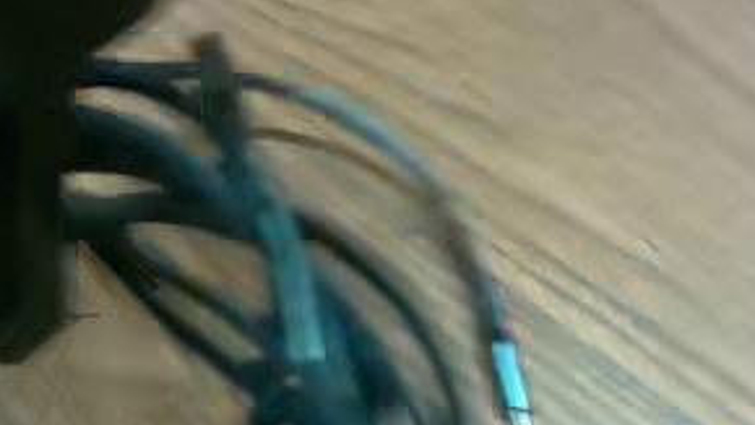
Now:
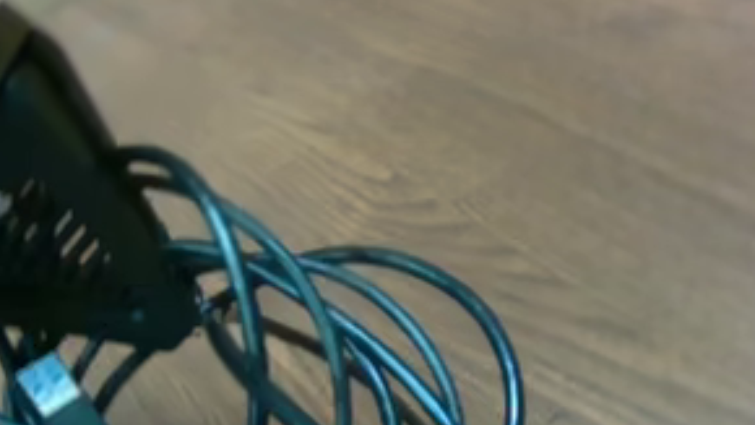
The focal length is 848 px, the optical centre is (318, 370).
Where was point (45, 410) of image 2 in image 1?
moved
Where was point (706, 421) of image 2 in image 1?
[590, 258]
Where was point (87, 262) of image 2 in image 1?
moved
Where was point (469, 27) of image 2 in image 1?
out of view
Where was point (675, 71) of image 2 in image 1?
out of view
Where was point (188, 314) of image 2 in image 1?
moved
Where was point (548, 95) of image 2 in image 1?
out of view
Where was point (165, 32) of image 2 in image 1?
out of view
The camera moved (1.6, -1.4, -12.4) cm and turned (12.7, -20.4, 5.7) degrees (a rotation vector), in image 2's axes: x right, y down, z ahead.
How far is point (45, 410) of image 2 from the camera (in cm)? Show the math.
Same point in image 1: it moved, so can't triangulate
Depth by eye ≈ 21.7 cm
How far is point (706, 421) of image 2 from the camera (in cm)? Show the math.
Same point in image 1: (590, 258)
Lens distortion: small
Corrected for the turn = (590, 258) rotated by (-12.7, 20.4, -5.7) degrees = (974, 396)
Shift in x = 974 − 706 = 268 px
Pixels from centre = 974 − 318 = 656 px
Depth = (focal length × move right − pixels from centre × move ahead) ÷ shift = (848 × 1.6 − 656 × (-12.4)) ÷ 268 = (1356.8 − (-8134.4)) ÷ 268 = 9491.2 ÷ 268 = 35.4 cm
